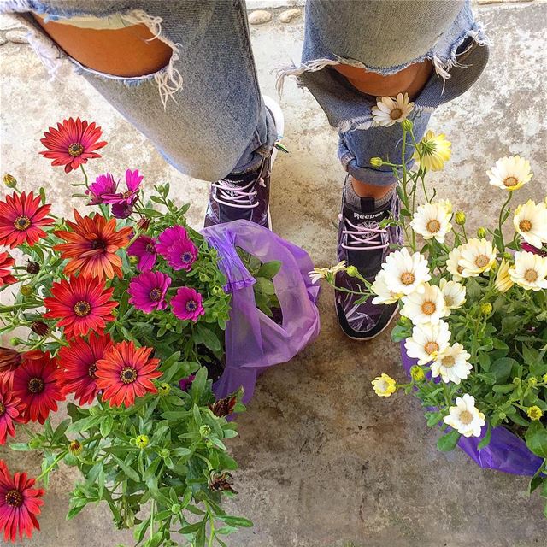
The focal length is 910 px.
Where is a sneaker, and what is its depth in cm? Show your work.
Pixel: (367, 262)
Edges: (359, 339), (369, 197)
Apparent span = √((369 − 359)² + (339 − 197)²) = 142 px
Real span ≈ 20.7 cm
Distance from the camera = focal length × real span ÷ apparent span = 910 × 20.7 ÷ 142 = 132.7 cm
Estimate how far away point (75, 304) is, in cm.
92.7
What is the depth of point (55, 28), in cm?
85.9
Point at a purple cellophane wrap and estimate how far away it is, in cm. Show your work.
Pixel: (244, 314)
Edges: (249, 398), (260, 226)
Apparent span = √((260 − 249)² + (398 − 226)²) = 172 px
Real span ≈ 22.7 cm
Distance from the camera = focal length × real span ÷ apparent span = 910 × 22.7 ÷ 172 = 120.1 cm
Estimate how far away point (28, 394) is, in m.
0.946
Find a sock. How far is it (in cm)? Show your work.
Pixel: (356, 198)
Edges: (345, 194), (389, 200)
Apparent span = √((389 − 345)² + (200 − 194)²) = 44 px
Real span ≈ 6.3 cm
Distance from the camera = focal length × real span ÷ apparent span = 910 × 6.3 ÷ 44 = 130.3 cm
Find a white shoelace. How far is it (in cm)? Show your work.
Pixel: (363, 238)
Edges: (342, 232), (388, 242)
Apparent span = √((388 − 342)² + (242 − 232)²) = 47 px
Real span ≈ 6.8 cm
Distance from the camera = focal length × real span ÷ apparent span = 910 × 6.8 ÷ 47 = 131.7 cm
